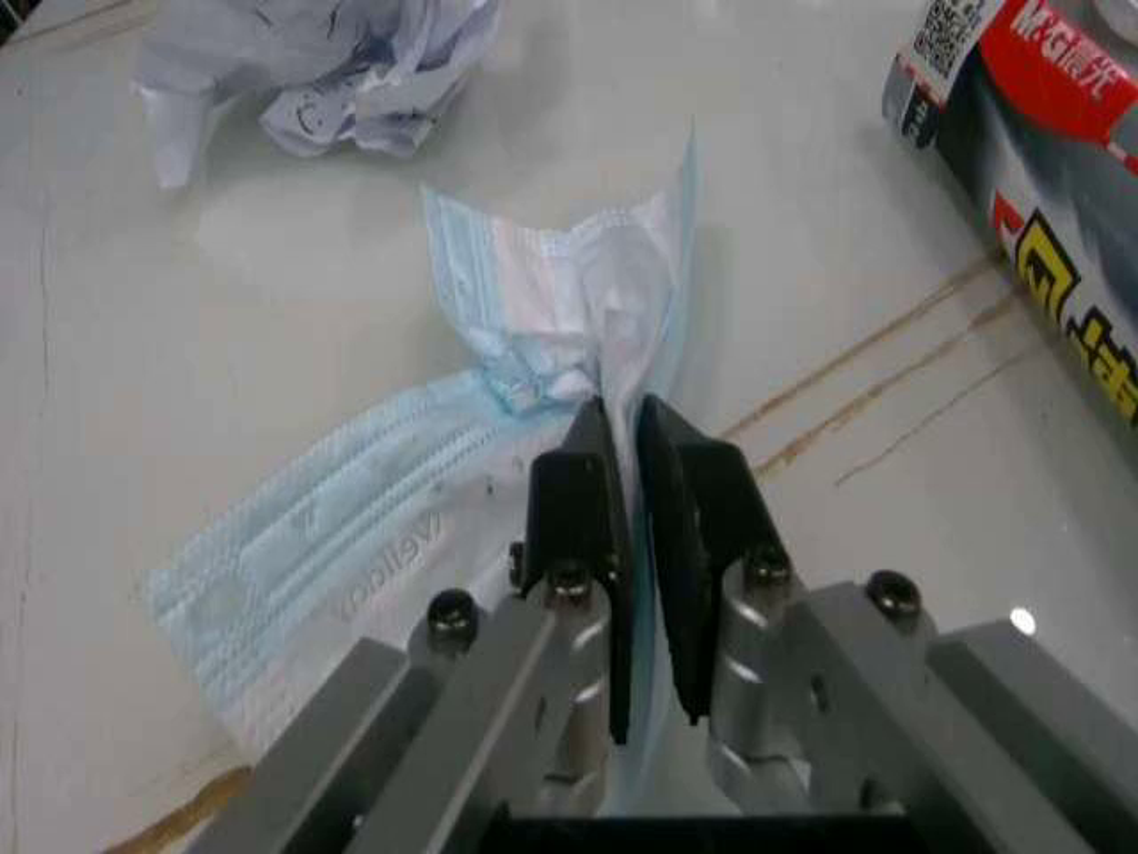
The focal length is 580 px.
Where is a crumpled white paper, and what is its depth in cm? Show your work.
Location: (322, 73)
Edge pixels: (139, 95), (454, 95)
Size in pixels = 454 - 139 = 315 px
Physical size ≈ 11.4 cm
Depth = focal length × physical size / size in pixels = 580 × 11.4 / 315 = 21.0 cm
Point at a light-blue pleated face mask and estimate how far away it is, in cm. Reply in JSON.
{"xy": [454, 481], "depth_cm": 13.7}
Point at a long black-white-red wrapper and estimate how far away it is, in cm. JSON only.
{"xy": [1032, 159], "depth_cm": 12.6}
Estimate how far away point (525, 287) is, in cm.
15.3
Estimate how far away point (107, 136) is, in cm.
25.5
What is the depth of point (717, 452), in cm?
10.8
